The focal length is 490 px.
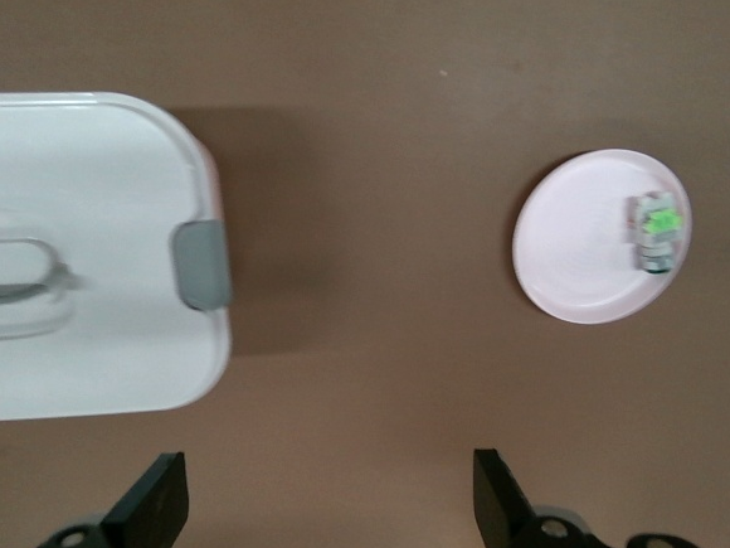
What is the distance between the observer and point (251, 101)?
1.519 ft

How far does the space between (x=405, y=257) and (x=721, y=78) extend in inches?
14.00

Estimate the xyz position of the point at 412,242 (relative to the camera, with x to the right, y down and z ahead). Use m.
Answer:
(0.049, -0.033, 0.512)

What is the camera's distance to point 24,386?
372 millimetres

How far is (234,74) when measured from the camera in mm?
455

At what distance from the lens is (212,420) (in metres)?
0.562

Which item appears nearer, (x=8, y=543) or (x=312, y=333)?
(x=312, y=333)

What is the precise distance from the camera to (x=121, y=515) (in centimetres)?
11.3

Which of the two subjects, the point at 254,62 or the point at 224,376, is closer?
the point at 254,62

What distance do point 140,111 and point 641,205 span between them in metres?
0.464

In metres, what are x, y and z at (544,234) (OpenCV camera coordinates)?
(0.188, -0.041, 0.510)

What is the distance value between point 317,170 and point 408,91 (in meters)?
0.115

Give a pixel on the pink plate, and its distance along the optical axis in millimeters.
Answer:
[588, 248], 520 millimeters

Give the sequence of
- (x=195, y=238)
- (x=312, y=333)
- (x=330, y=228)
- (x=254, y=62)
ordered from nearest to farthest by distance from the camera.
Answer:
(x=195, y=238) < (x=254, y=62) < (x=330, y=228) < (x=312, y=333)

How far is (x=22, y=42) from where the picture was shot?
43.6cm

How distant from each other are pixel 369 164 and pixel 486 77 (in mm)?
138

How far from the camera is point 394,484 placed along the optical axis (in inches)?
23.61

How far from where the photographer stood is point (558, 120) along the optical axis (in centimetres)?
48.3
